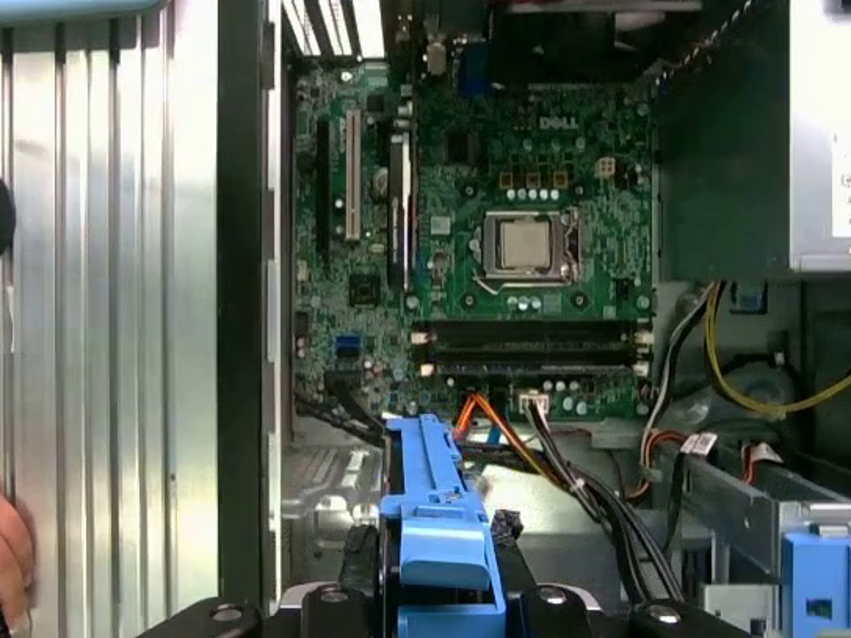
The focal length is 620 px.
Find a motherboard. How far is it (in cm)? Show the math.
Location: (472, 224)
Endpoints: (472, 87), (472, 387)
Size in the image = 387 - 87 = 300 px
Physical size ~ 20.2 cm
Depth = focal length * physical size / size in the image = 620 * 20.2 / 300 = 41.7 cm
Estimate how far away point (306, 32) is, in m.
0.377
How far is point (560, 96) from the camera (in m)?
0.423
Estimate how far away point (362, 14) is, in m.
0.355
